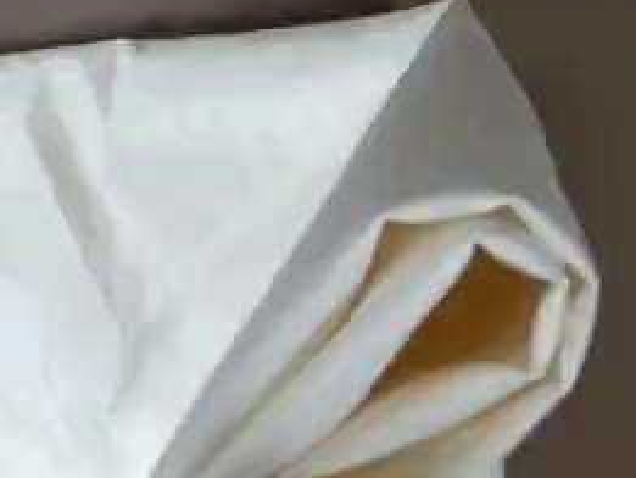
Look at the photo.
Q1. How far apart are the surface at (179, 128) and the surface at (318, 386) in real space, point to point? Reply in plain English.
A1. That's roughly 23.9 centimetres.

Q2. How far does the camera sit from the surface at (610, 376)? Reply in plain English.
A2. 35.0 centimetres or so.

Q3. Which is at a greater distance from the camera, the surface at (512, 96) or the surface at (152, 113)? Reply in plain English.
A3. The surface at (152, 113) is further.

Q4. Nearer to camera: the surface at (454, 215), or the surface at (179, 128)? Reply in plain English.
A4. I'd say the surface at (454, 215).

Q5. Depth of the surface at (220, 449) from the viewer? Reply in plain English.
A5. The camera is 12.9 centimetres from the surface at (220, 449).

Q6. Compute the depth of the surface at (318, 386) in camera coordinates. Reply in plain English.
A6. That's 13.5 centimetres.

Q7. Distance between the surface at (610, 376) and the surface at (220, 449) please
Reply in plain English.
A7. That's roughly 25.2 centimetres.

